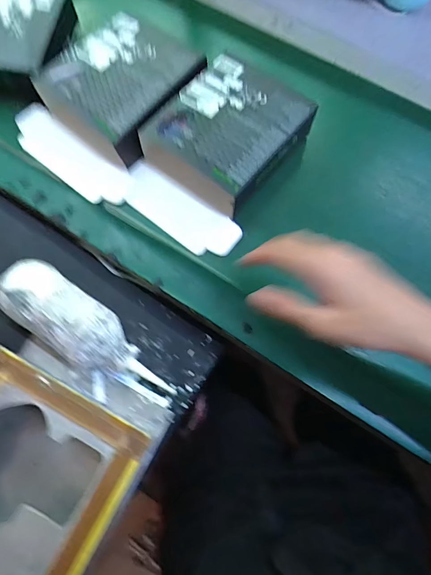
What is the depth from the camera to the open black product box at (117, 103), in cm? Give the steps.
Opposite edges: (151, 26), (58, 179)
Real size parallel to the image plane ≈ 24.9 cm
Size in the image = √((151 − 58)² + (179 − 26)²) = 179 px
Focal length ≈ 350 px
Depth = focal length × real size / size in the image = 350 × 24.9 / 179 = 48.7 cm
